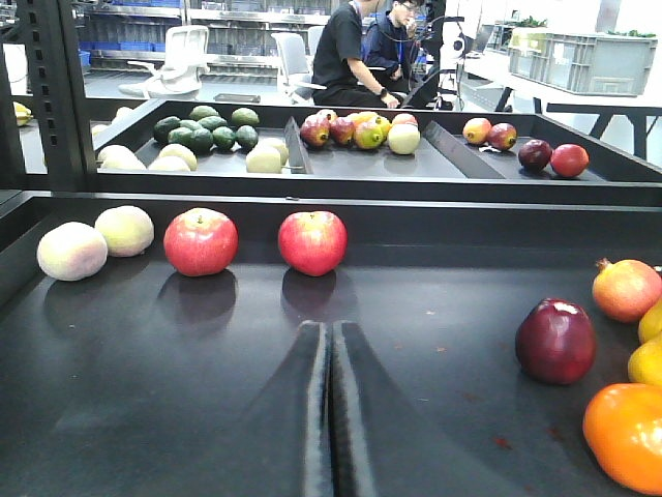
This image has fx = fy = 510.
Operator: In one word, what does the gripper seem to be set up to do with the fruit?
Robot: Picking
Operator: Report the depth value at the dark red apple at (554,342). No need to be exact.
Robot: 51 cm
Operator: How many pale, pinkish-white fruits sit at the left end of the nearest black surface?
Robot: There are two pale, pinkish-white fruits there.
Operator: Verify: the pomegranate at (625,289) has smaller depth from the camera than the spot at (536,63).
Robot: yes
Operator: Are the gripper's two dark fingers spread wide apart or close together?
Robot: The gripper's two fingers are close together.
Operator: Could you work out the distance between the spot at (140,104) and the dark red apple at (554,342)? No need to be exact.
Robot: 141 cm
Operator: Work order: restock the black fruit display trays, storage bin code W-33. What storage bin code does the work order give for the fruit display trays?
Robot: The storage bin code is W-33.
